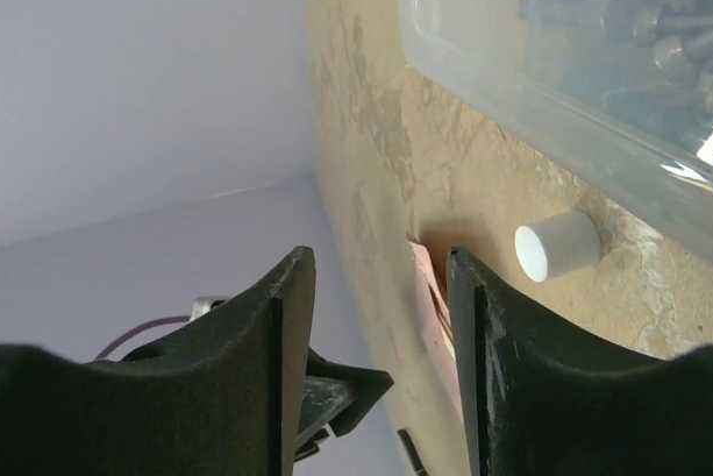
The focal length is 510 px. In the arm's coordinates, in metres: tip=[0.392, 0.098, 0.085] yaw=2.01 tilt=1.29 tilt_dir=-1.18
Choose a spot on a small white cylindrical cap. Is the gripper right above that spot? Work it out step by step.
Small white cylindrical cap: at (556, 242)
Where the gripper would land: (554, 250)
Gap right in the picture: about -0.001 m
Gap up in the picture: about 0.003 m
Picture right, in the arm's axes = (cos(yaw), sin(yaw)) = (cos(2.01), sin(2.01)) = (-0.425, 0.905)
Picture up, in the arm's axes = (-sin(yaw), cos(yaw)) = (-0.905, -0.425)
Move = gap right * picture right + gap up * picture up = -0.001 * (-0.425, 0.905) + 0.003 * (-0.905, -0.425) = (-0.002, -0.002) m
Goal = tip + move = (0.392, 0.098) + (-0.002, -0.002) = (0.390, 0.096) m
Length of the move = sqrt((-0.002)^2 + (-0.002)^2) = 0.003 m
Lined up (within 0.02 m)? 0.003 < 0.02, so yes
